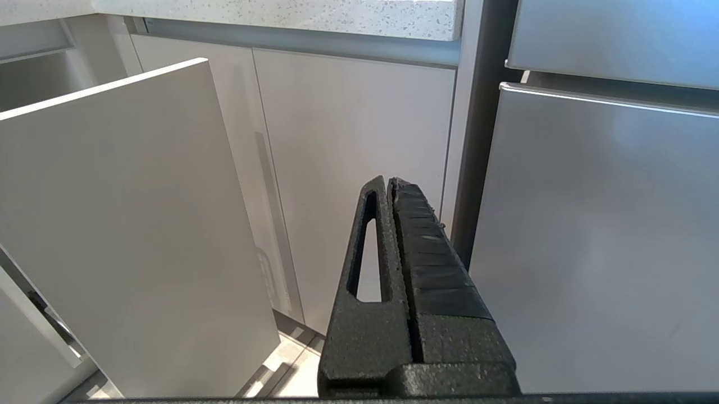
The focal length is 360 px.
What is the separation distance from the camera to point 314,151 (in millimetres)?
557

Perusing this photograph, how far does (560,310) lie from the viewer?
37.3cm

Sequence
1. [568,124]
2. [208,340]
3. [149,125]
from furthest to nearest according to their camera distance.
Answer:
[208,340] > [149,125] > [568,124]

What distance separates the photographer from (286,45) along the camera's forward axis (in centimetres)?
48.5

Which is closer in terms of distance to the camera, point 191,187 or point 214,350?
point 191,187

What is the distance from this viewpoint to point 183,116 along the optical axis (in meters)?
0.480

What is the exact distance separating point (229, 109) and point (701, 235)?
61.8cm

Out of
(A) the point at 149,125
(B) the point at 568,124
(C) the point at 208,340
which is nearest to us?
(B) the point at 568,124

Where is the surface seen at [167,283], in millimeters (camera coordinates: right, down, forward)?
(-290, 120, 537)

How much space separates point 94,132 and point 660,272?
57.8cm

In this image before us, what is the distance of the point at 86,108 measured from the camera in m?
0.382

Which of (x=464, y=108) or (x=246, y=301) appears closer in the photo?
(x=464, y=108)

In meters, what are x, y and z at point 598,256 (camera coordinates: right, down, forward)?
(0.219, 0.049, 0.321)

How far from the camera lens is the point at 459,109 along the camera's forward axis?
16.19 inches

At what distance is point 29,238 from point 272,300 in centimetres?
56.6

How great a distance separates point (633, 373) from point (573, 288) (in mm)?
112

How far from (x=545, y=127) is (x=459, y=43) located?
15.5 centimetres

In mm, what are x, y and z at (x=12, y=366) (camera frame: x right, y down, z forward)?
(-670, 316, 681)

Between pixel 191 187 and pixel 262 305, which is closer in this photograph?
pixel 191 187

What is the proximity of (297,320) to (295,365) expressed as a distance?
11.4 centimetres

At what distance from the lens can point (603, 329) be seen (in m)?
0.354

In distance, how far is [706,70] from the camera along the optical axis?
22.2cm

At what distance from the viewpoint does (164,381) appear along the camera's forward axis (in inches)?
23.33
